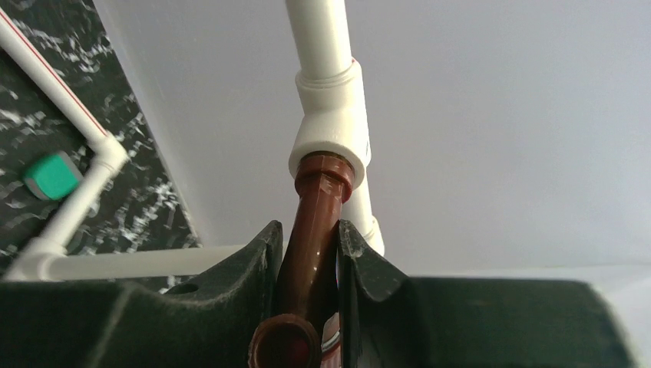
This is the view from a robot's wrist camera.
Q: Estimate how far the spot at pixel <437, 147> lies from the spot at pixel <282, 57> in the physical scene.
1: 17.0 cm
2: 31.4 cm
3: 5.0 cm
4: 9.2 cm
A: 2
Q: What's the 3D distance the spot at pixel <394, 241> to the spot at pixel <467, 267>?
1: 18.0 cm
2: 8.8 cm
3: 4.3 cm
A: 1
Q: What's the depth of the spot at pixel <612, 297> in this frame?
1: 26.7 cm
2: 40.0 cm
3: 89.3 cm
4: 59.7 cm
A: 4
